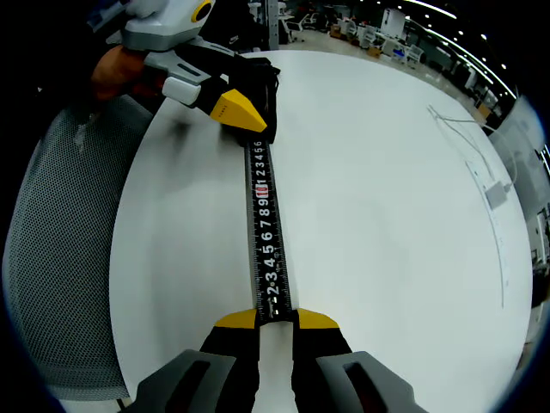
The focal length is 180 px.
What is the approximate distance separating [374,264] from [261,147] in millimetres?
150

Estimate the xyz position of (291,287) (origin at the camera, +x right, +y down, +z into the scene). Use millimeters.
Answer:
(11, 52, 131)

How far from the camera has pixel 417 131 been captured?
7.85 inches

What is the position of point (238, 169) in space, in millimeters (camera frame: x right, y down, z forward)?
(-38, -50, 173)

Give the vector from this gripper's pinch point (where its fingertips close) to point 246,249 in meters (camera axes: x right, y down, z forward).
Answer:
(-0.029, -0.037, 0.018)

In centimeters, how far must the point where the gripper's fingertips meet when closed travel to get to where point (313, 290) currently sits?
2.5

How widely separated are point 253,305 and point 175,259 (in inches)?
3.09

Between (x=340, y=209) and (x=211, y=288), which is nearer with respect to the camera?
(x=211, y=288)

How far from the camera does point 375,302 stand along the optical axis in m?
0.12

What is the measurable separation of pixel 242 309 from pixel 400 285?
13.7 cm

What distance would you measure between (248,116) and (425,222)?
20.5 centimetres

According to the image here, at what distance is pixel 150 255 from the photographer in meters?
0.14

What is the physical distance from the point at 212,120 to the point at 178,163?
7.8 centimetres

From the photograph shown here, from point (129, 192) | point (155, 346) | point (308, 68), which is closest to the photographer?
point (155, 346)

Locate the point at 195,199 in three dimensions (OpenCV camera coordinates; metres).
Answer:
(-0.078, -0.020, 0.162)

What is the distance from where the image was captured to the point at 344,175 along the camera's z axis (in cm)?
16.7

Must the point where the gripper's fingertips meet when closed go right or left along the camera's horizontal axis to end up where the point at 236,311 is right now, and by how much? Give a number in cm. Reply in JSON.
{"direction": "left", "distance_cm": 3.5}

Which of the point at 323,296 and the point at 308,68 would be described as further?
the point at 308,68

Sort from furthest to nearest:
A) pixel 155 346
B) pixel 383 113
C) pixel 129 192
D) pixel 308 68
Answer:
pixel 308 68 > pixel 383 113 > pixel 129 192 > pixel 155 346

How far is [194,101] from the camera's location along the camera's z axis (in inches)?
4.63

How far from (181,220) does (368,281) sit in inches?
6.83

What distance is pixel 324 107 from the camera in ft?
0.68

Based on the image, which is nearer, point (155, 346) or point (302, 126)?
point (155, 346)

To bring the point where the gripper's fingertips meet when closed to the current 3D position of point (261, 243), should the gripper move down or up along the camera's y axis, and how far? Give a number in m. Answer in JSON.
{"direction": "up", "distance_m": 0.045}

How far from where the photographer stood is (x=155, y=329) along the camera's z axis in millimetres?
116

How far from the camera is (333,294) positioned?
0.420ft

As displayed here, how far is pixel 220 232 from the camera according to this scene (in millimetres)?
149
